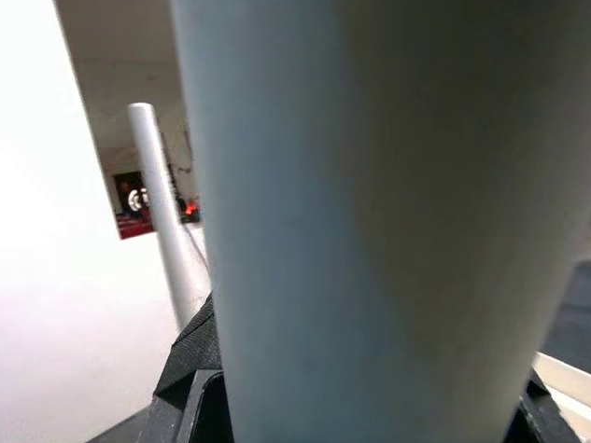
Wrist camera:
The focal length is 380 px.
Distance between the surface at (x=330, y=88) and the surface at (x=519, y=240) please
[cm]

3.0 centimetres

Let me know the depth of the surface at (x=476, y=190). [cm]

4.4 centimetres

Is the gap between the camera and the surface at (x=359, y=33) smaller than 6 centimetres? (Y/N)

Y

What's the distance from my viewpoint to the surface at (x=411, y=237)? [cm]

4.6 centimetres

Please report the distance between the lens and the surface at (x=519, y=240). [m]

0.047 metres

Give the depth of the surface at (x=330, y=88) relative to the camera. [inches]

1.6 inches

